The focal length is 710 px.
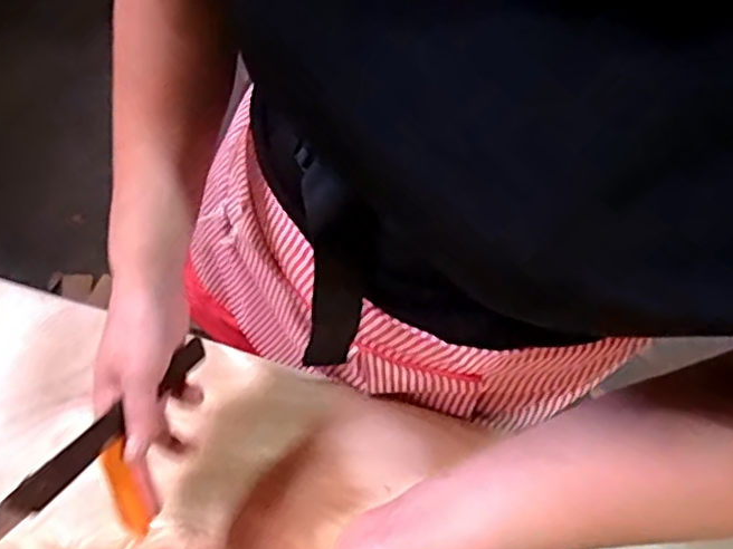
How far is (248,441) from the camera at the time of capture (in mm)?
532

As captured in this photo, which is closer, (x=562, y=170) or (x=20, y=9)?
(x=562, y=170)

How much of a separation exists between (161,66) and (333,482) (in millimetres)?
316

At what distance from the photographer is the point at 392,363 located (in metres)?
0.506

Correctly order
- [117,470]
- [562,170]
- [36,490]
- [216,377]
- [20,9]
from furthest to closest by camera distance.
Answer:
[20,9] → [216,377] → [117,470] → [36,490] → [562,170]

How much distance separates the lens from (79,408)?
51.3 centimetres

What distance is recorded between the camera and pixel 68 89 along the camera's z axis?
6.480 feet

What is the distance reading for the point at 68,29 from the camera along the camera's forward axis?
188.6cm

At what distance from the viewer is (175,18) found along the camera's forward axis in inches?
15.35

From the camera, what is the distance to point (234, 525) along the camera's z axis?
0.496 m

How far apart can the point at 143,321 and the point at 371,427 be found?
0.702ft

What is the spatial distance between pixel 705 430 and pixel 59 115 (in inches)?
79.18

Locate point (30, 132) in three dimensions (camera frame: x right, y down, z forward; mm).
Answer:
(-963, -407, 1920)

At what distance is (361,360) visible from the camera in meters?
0.521

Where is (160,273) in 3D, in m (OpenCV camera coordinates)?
(-0.126, 0.000, 0.423)

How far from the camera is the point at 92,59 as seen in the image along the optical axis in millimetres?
1991

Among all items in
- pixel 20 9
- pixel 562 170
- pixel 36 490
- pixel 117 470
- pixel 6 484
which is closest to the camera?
pixel 562 170

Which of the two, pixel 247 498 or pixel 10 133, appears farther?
pixel 10 133

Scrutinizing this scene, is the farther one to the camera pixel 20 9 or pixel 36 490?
pixel 20 9

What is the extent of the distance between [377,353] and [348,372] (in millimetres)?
51

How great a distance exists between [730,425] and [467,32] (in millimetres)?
240

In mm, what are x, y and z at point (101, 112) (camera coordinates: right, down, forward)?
(-822, -502, 2094)

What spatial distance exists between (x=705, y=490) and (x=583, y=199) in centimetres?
20.0
